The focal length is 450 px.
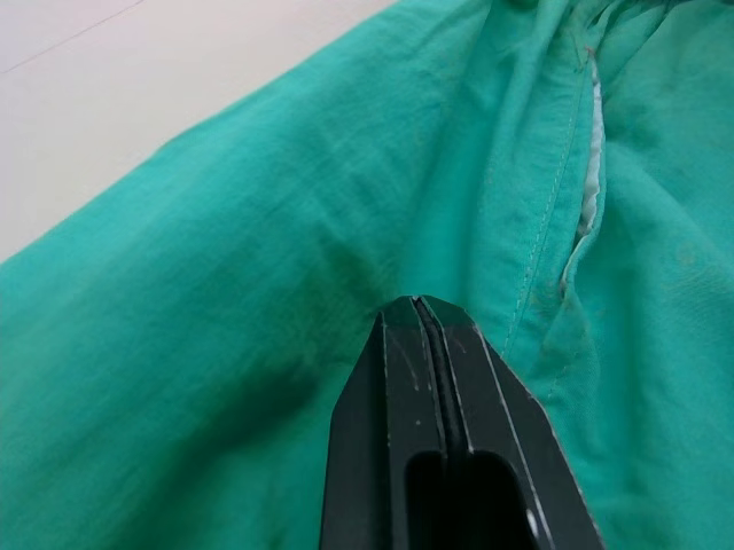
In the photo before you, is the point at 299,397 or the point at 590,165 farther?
the point at 590,165

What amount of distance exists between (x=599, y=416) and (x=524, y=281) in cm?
2.9

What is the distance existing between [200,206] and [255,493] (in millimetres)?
45

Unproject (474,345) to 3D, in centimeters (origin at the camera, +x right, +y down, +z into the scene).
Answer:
(1.7, 1.1, 7.0)

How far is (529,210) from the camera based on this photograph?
0.102 metres

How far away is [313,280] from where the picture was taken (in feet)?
0.256

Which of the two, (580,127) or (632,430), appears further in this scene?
(580,127)

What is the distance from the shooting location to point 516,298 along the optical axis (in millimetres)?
93

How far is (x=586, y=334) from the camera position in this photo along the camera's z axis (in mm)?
91

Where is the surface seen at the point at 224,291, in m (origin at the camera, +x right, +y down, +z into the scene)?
(-0.022, 0.003, 0.069)

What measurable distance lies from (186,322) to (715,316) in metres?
0.099

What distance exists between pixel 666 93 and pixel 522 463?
0.124 meters

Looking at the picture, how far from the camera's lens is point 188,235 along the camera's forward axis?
0.220 feet

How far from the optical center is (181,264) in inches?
2.59

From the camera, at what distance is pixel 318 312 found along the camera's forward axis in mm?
79

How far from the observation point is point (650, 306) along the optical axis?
0.302ft

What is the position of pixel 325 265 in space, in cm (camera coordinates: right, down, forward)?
(-0.7, -0.1, 8.0)

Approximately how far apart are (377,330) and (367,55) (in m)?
0.061

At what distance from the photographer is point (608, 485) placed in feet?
0.254

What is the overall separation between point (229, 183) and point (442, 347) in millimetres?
42
